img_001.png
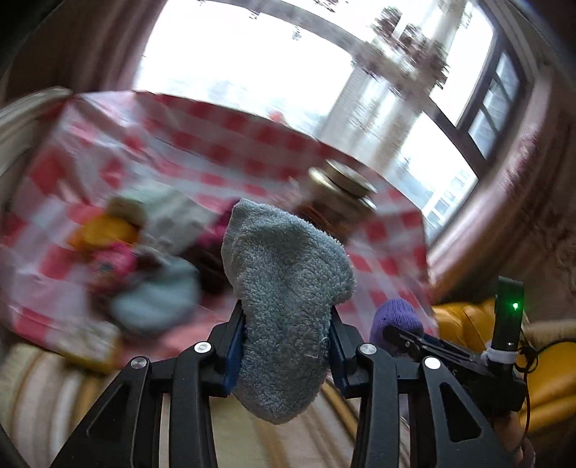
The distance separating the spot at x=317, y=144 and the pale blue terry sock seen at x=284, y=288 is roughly 66 centimeters.
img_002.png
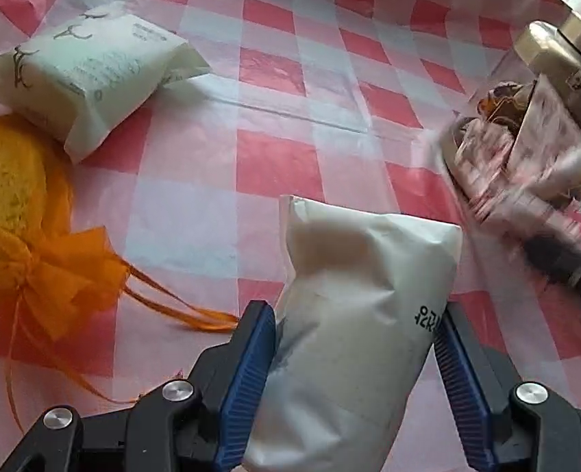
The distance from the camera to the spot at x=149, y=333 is 17 centimeters.
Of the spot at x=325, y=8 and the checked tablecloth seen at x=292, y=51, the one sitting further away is the spot at x=325, y=8.
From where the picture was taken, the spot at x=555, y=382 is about 23 centimeters away.
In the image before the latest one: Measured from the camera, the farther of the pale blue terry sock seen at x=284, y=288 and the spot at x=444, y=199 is the spot at x=444, y=199.
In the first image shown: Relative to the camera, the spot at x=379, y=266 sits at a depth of 53 centimeters.
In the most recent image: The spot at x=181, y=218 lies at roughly 21 centimeters from the camera.
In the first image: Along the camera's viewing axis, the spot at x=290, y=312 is 10 centimeters out.
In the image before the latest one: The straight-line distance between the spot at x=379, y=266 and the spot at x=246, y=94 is 64 centimeters.
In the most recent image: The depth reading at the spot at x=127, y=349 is 17 centimeters.
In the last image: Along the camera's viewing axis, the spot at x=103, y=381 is 15 centimeters out.
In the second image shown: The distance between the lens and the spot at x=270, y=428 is 10 centimeters.
